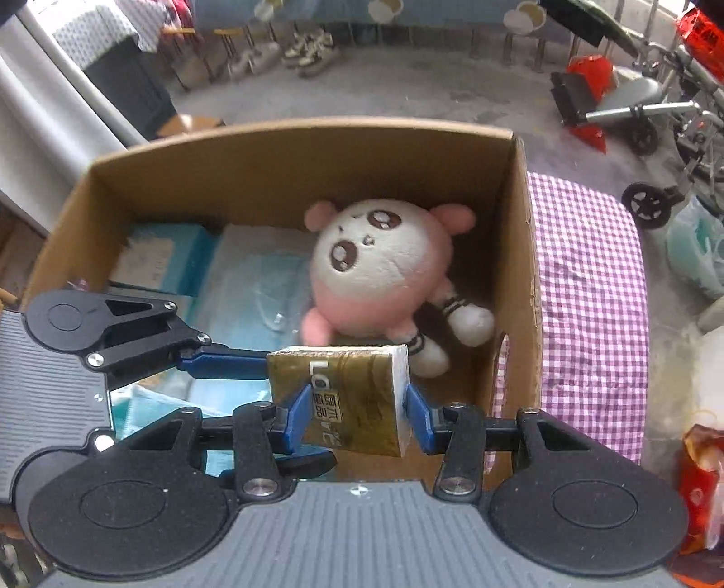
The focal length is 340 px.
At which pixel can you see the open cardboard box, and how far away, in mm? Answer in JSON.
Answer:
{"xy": [294, 149], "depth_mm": 199}

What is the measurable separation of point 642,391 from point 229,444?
0.30 m

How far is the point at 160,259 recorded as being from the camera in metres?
0.28

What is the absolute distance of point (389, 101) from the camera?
1.05 metres

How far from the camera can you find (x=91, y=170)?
0.748ft

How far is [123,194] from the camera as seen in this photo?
0.863 feet

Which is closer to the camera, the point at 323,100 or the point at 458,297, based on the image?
the point at 458,297

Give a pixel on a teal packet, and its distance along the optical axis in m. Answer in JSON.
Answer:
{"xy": [167, 258], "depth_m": 0.278}

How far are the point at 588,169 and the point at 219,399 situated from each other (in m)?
1.15

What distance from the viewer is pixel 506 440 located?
0.08 metres

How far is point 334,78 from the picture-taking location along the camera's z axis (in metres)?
1.16

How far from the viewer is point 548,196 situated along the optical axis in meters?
0.28

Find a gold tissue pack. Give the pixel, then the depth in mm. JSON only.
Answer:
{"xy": [345, 398], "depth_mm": 126}

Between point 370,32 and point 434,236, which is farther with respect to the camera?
point 370,32

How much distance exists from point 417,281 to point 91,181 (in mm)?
320

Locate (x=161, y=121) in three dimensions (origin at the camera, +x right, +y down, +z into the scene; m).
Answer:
(-0.881, -0.820, 1.119)

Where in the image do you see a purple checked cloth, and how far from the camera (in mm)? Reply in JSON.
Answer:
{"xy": [588, 289], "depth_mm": 246}

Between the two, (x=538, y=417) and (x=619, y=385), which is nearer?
(x=538, y=417)

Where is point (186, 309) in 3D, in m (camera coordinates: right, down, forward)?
(-0.153, 0.000, 0.265)

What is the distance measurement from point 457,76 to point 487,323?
1328 mm

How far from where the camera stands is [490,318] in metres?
0.20
